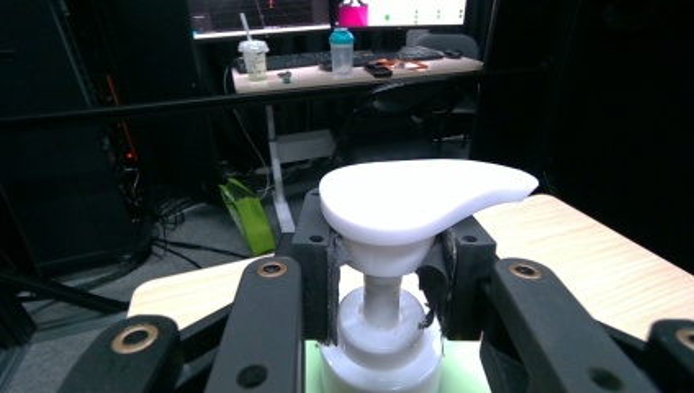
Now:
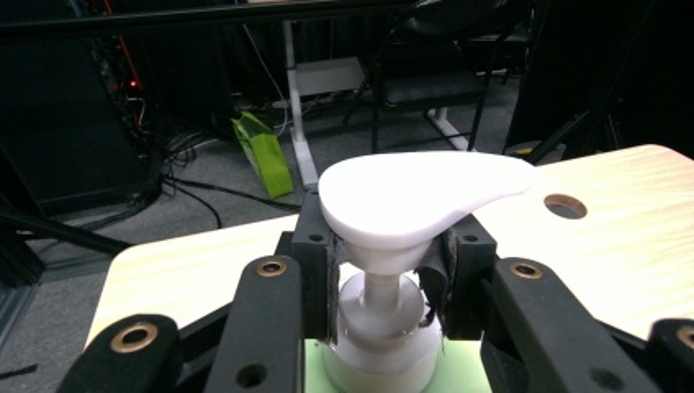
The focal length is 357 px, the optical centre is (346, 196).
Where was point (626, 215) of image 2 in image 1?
[514, 244]
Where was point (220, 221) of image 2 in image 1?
hidden
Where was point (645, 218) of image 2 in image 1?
[527, 246]
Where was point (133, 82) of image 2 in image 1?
[129, 155]
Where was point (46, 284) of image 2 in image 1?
[36, 344]
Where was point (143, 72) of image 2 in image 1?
[140, 146]
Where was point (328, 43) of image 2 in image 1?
[305, 118]
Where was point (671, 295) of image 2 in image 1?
hidden
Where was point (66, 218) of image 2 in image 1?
[59, 281]
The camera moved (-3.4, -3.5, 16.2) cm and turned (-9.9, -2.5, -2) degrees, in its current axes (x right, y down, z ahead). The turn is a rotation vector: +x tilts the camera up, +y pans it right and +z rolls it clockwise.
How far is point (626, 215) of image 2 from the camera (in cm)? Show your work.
In image 1: (514, 244)
Lens distortion: small
With the camera's turn undone = (514, 244) rotated by (9.9, 2.5, 2) degrees = (531, 189)
Shift in x = 531 - 626 = -95 px
Pixels from centre = 531 - 346 = 185 px
Depth = (focal length * move right - pixels from centre * move ahead) / shift = (357 * (-3.4) - 185 * 16.2) / (-95) = (-1213.8 - 2997) / (-95) = -4210.8 / (-95) = 44.3 cm
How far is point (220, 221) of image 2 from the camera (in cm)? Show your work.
In image 1: hidden, so can't triangulate
Depth by eye ~ 132.9 cm
